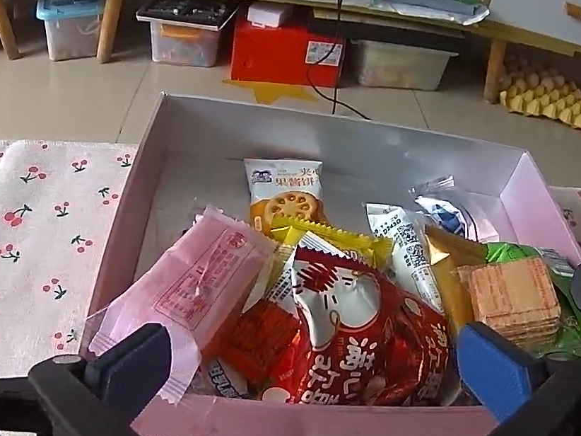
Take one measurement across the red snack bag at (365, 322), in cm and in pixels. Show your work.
Actual size ≈ 4.9 cm
Edges: (348, 403), (377, 272)
Apparent size = sqrt((377 - 348)^2 + (403 - 272)^2) = 134 px
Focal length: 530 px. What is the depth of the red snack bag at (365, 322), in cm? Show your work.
Distance from the camera = focal length * actual size / apparent size = 530 * 4.9 / 134 = 19.4 cm
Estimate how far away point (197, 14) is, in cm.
92.7
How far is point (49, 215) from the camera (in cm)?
26.7
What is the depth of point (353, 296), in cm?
18.0
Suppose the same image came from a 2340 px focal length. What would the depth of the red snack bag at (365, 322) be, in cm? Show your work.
Distance from the camera = focal length * actual size / apparent size = 2340 * 4.9 / 134 = 85.6 cm
